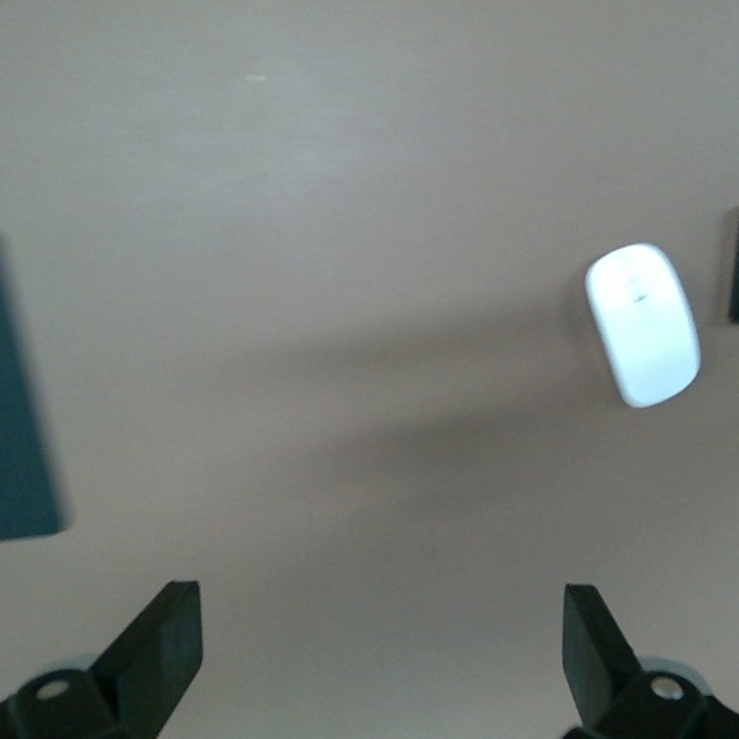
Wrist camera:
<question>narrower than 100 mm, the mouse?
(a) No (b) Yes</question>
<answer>b</answer>
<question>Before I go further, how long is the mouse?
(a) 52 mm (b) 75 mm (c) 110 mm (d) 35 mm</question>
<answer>c</answer>
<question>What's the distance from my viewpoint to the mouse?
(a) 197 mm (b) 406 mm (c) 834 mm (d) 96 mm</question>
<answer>b</answer>
